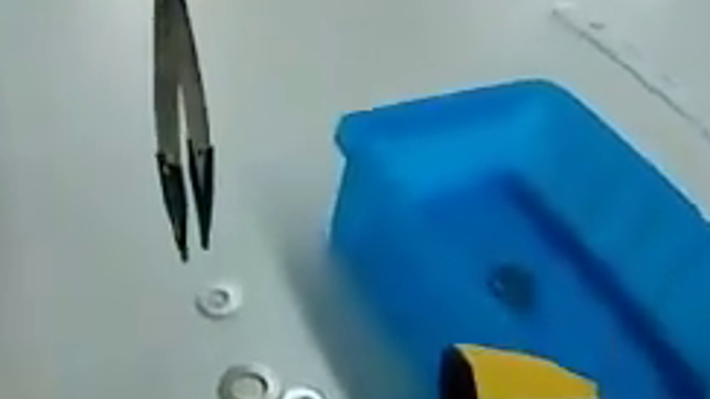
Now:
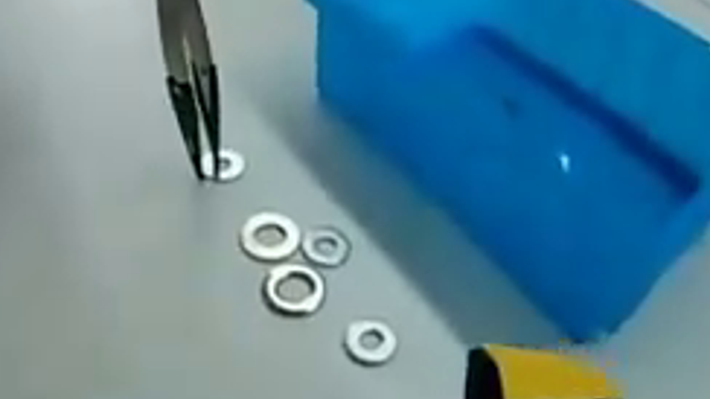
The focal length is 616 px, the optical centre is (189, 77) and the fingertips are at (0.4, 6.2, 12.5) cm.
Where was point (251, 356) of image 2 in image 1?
out of view
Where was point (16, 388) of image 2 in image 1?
out of view
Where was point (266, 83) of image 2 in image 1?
[278, 213]
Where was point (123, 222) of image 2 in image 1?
[109, 328]
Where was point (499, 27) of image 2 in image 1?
[528, 176]
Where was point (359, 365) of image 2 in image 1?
out of view
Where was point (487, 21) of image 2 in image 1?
[517, 169]
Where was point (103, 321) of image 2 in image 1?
out of view
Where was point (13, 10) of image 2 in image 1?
[34, 48]
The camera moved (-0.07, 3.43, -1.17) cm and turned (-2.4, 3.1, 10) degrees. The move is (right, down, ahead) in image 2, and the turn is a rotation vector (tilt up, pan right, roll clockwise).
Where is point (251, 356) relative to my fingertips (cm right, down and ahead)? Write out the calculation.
In image 1: out of view, so can't triangulate
Estimated depth ≈ 15.9 cm
Right of the camera ≈ 1.7 cm
Down from the camera ≈ 7.8 cm
From the fingertips = (right, down, depth) - fingertips = (1.7, 7.8, 15.9) - (0.4, 6.2, 12.5) = (1.3, 1.6, 3.4) cm
Would the fingertips close on that exact spot? no
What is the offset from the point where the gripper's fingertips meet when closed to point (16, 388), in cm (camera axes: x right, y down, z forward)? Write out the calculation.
In image 1: out of view, so can't triangulate
Estimated depth ≈ 15.3 cm
Right of the camera ≈ -4.9 cm
Down from the camera ≈ 8.8 cm
From the fingertips = (right, down, depth) - fingertips = (-4.9, 8.8, 15.3) - (0.4, 6.2, 12.5) = (-5.3, 2.6, 2.8) cm
Would the fingertips close on that exact spot? no
